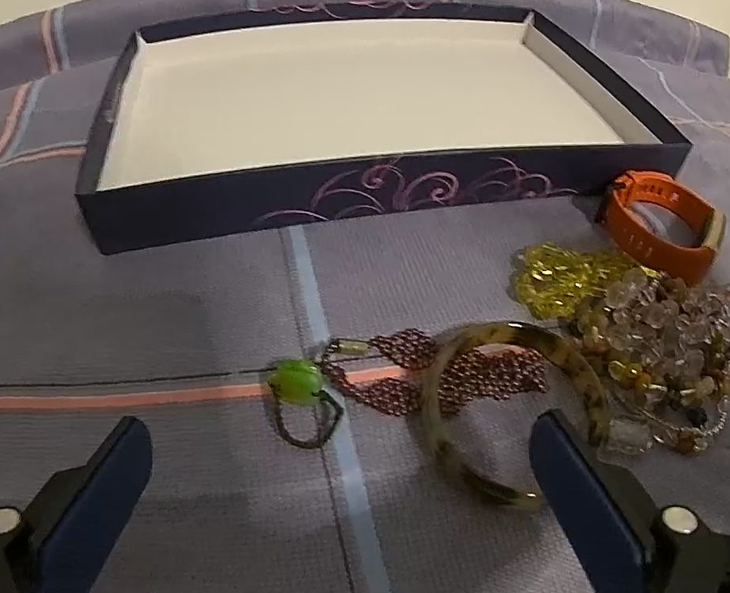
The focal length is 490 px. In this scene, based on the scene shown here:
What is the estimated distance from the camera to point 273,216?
0.188 metres

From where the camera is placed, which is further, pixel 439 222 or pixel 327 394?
pixel 439 222

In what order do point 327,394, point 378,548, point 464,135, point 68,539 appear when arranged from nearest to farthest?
point 68,539, point 378,548, point 327,394, point 464,135

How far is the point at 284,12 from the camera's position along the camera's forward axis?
0.941 feet

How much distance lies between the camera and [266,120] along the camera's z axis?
0.799ft

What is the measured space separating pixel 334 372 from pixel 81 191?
0.115 m

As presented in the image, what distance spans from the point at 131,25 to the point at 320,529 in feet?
1.257

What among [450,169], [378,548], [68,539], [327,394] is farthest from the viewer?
[450,169]

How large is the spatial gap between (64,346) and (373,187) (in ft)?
0.434

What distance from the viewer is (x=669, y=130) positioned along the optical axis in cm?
22.9

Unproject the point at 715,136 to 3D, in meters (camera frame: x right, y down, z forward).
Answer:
(0.274, -0.121, 0.291)

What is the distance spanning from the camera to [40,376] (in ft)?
0.460

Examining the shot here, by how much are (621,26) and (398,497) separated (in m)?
0.514

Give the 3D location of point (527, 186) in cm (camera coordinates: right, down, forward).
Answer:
(7.4, -5.0, 20.9)

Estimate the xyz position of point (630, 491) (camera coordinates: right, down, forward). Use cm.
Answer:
(4.8, 3.5, 7.3)

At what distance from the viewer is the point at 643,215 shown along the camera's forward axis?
0.218 m

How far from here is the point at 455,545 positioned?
0.120 metres

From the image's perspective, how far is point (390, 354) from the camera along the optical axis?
0.159 metres

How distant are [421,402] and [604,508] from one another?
7.9 cm

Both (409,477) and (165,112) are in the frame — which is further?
(165,112)

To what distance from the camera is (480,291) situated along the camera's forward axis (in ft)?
0.590

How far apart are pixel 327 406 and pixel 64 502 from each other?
0.088 meters

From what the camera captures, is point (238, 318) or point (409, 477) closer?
point (409, 477)
